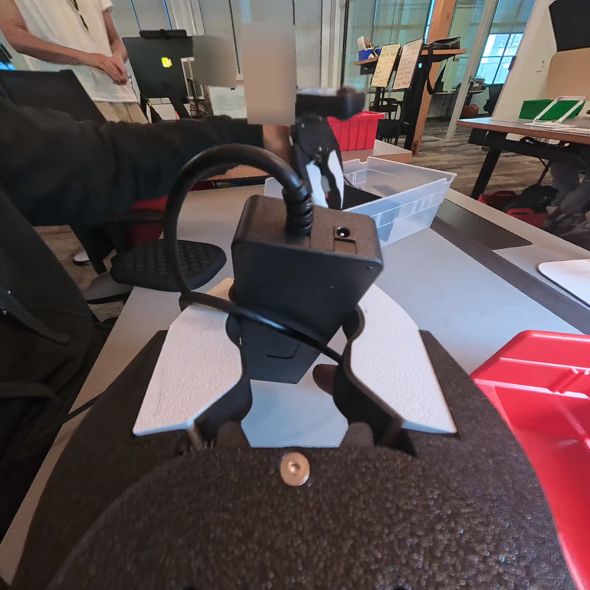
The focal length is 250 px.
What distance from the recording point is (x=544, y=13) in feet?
10.595

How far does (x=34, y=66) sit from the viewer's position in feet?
4.154

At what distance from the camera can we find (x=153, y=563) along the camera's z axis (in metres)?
0.039

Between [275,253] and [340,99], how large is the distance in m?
0.323

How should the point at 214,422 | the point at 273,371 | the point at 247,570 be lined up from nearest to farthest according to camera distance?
1. the point at 247,570
2. the point at 214,422
3. the point at 273,371

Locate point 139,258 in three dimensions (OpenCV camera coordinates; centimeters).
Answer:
(-26.7, -6.2, 42.5)

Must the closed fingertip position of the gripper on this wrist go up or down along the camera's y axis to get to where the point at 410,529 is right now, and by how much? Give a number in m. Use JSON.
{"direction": "down", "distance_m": 0.048}

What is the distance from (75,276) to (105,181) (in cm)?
171.7

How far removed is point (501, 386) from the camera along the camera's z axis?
0.187 m

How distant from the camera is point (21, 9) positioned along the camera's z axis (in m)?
1.095

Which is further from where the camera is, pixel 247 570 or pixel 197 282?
pixel 197 282

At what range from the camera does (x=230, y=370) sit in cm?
7.5

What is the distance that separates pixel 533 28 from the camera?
3336 millimetres

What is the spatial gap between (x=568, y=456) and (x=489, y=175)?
263.2cm

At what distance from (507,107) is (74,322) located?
5982 millimetres

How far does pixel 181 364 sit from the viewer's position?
7.7 cm

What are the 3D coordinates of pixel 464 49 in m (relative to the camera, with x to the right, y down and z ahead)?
(1.685, -2.441, 2.466)

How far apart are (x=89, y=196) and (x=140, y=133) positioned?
5.11 inches

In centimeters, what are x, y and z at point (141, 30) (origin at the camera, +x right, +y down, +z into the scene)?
(-280.6, -484.0, 452.6)

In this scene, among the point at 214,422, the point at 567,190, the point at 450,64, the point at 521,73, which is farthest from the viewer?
the point at 450,64

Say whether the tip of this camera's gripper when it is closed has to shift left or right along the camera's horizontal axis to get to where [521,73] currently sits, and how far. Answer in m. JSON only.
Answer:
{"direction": "right", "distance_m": 3.330}

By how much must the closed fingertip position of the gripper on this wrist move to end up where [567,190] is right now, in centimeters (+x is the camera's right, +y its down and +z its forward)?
(182.7, -69.4, 151.3)

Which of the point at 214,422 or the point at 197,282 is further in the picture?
the point at 197,282

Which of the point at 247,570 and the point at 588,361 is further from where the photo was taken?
the point at 588,361

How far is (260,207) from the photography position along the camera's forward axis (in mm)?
79

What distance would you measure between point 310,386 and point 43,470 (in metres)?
0.231

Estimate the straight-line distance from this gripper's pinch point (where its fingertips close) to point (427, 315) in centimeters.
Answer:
24.9
